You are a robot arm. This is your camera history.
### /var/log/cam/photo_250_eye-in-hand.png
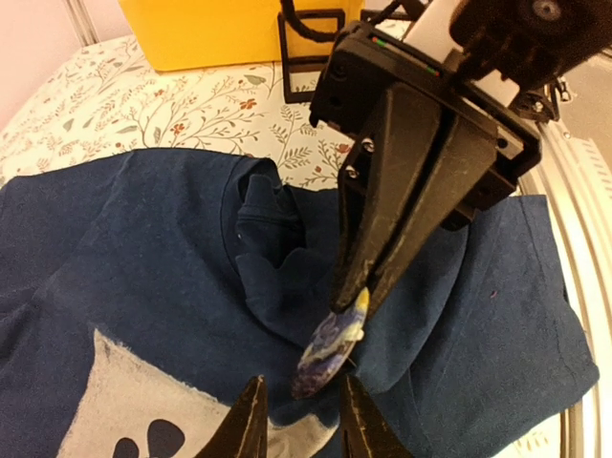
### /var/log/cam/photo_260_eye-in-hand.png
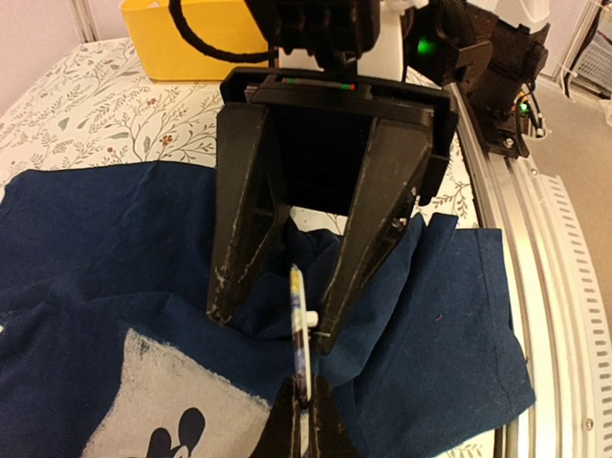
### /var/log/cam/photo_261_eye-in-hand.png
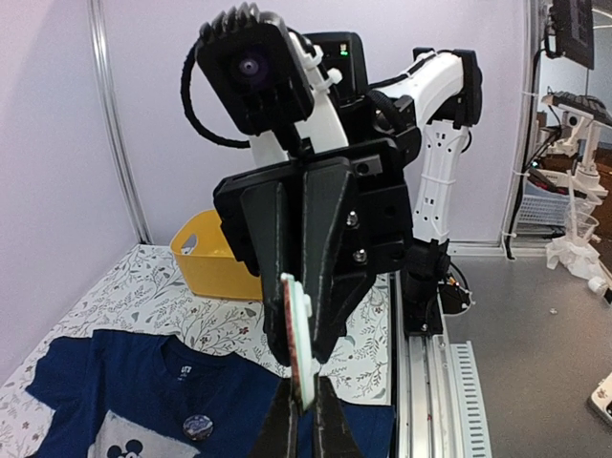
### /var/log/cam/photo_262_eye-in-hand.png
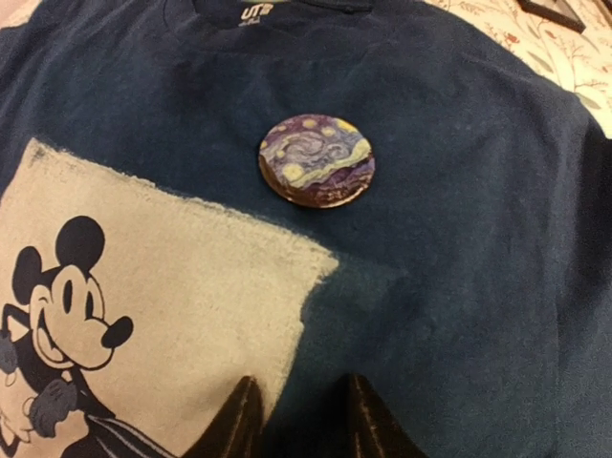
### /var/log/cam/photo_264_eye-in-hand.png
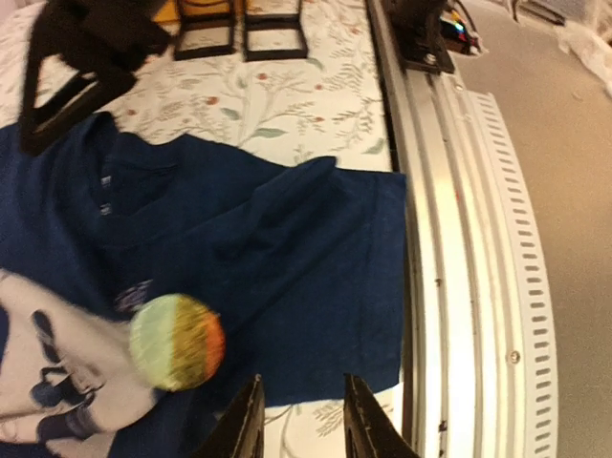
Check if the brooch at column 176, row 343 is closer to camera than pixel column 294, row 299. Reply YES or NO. YES
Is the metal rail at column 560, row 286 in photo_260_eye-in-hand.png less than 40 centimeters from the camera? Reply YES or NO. YES
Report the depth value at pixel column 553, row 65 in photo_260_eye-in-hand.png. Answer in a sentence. Pixel column 553, row 65 in photo_260_eye-in-hand.png sits about 46.8 centimeters away.
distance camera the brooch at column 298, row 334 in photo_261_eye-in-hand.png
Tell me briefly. Estimated at 7.9 centimeters.
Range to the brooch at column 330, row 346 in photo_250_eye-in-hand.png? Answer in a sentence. It's about 9.6 centimeters away.
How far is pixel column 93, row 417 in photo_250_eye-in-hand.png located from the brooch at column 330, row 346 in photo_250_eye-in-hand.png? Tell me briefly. 17.4 centimeters or so.
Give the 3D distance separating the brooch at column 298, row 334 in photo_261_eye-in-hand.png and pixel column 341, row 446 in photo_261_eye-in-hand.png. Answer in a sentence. My estimate is 3.0 centimeters.
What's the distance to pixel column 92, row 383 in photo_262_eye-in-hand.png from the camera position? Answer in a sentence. It's about 9.3 centimeters away.
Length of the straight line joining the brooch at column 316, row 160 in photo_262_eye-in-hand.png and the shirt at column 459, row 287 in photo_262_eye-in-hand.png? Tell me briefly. Close to 6.9 centimeters.
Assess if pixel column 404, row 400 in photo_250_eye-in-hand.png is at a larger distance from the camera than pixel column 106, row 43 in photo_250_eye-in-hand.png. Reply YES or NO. NO
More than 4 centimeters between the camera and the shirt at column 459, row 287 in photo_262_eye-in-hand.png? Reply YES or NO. YES
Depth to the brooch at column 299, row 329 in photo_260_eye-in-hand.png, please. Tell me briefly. Estimated at 8.3 centimeters.
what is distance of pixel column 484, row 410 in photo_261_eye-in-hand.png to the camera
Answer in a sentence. I'd say 36.5 centimeters.
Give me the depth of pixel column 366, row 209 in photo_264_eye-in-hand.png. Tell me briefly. Close to 23.8 centimeters.
